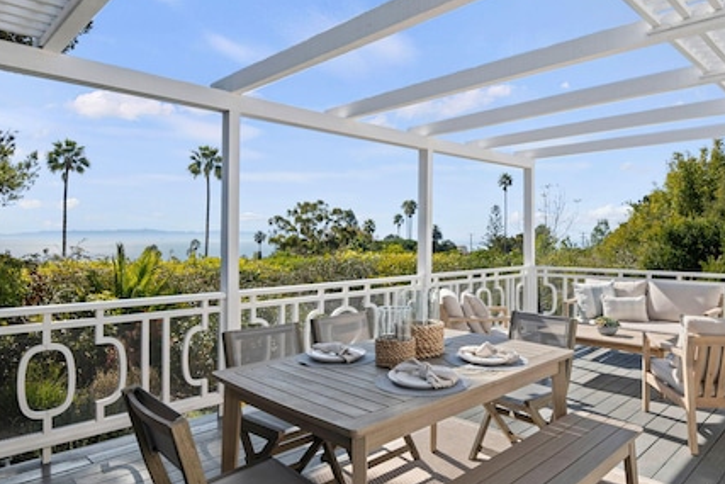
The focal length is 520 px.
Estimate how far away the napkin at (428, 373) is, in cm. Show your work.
Opposite edges: (389, 370), (457, 383)
Physical size ≈ 30.0 cm
Size in pixels = √((457 - 389)² + (383 - 370)²) = 69 px
Distance from the camera = focal length · physical size / size in pixels = 520 · 30.0 / 69 = 226.1 cm
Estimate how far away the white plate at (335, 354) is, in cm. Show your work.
Opposite edges: (305, 354), (365, 354)
Physical size ≈ 30.0 cm
Size in pixels = 365 - 305 = 60 px
Distance from the camera = focal length · physical size / size in pixels = 520 · 30.0 / 60 = 260.0 cm
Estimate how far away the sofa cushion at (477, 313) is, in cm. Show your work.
Opposite edges: (469, 293), (485, 334)
Physical size ≈ 39.8 cm
Size in pixels = √((485 - 469)² + (334 - 293)²) = 44 px
Distance from the camera = focal length · physical size / size in pixels = 520 · 39.8 / 44 = 470.4 cm
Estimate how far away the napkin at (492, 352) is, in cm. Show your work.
Opposite edges: (457, 354), (519, 354)
Physical size ≈ 31.1 cm
Size in pixels = 519 - 457 = 62 px
Distance from the camera = focal length · physical size / size in pixels = 520 · 31.1 / 62 = 260.8 cm
